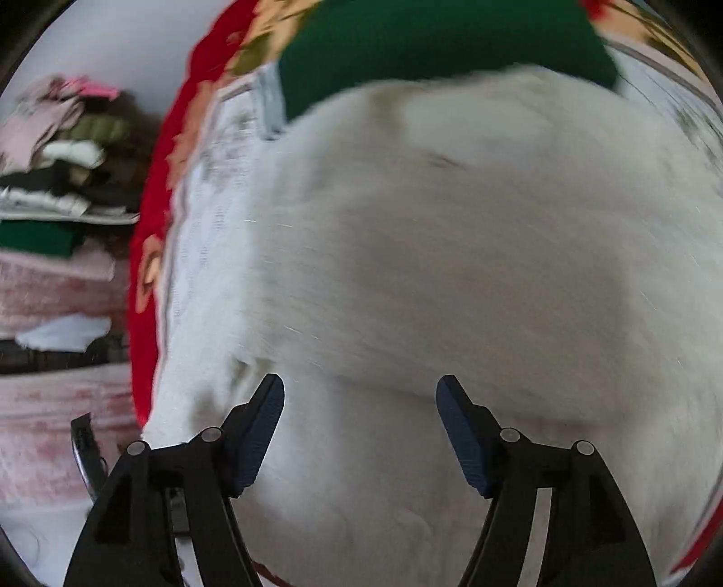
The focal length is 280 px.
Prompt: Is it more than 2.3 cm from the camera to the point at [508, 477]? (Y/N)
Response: Y

